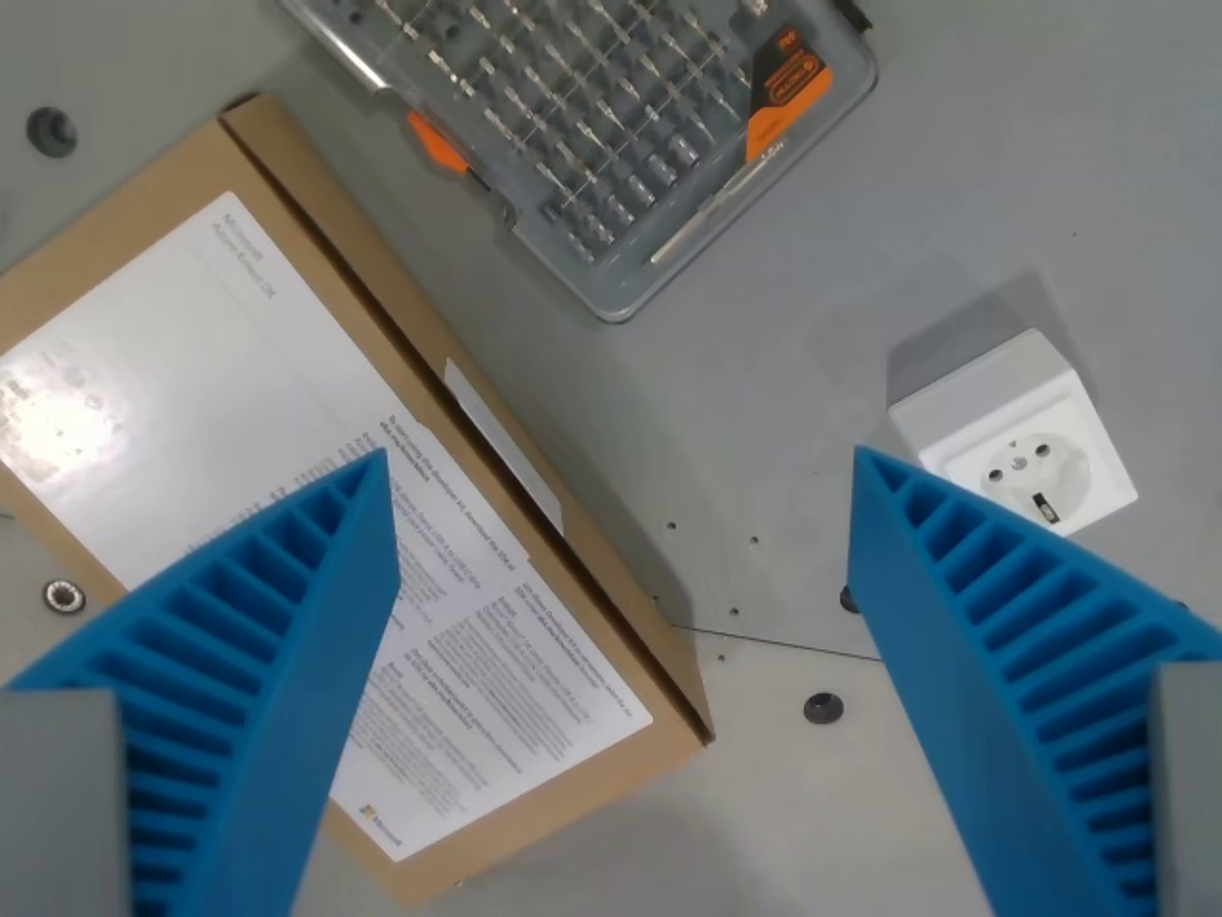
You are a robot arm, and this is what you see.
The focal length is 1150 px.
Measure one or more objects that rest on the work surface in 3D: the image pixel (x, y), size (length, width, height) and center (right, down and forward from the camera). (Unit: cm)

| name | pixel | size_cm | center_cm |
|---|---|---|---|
| white power socket | [1014, 426] | [6.3, 6.1, 5.2] | [15.2, -0.5, 44.5] |

